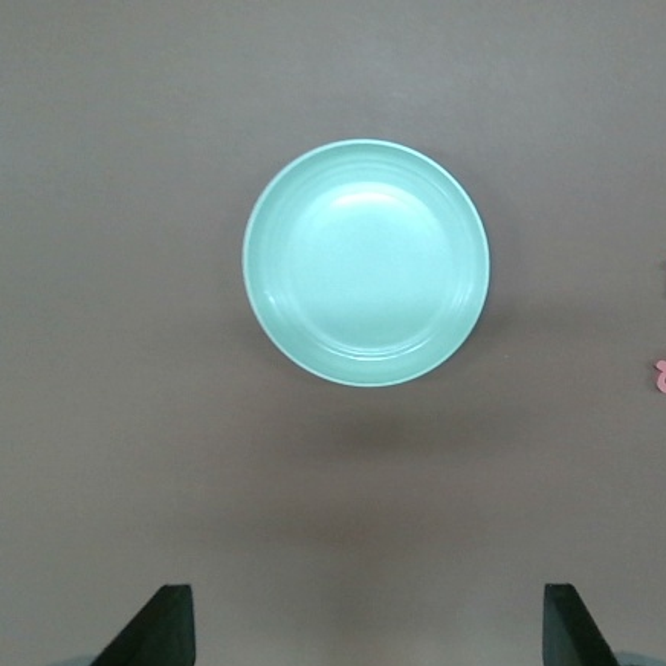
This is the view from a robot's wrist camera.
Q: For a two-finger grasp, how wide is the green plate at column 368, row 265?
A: approximately 19.7 cm
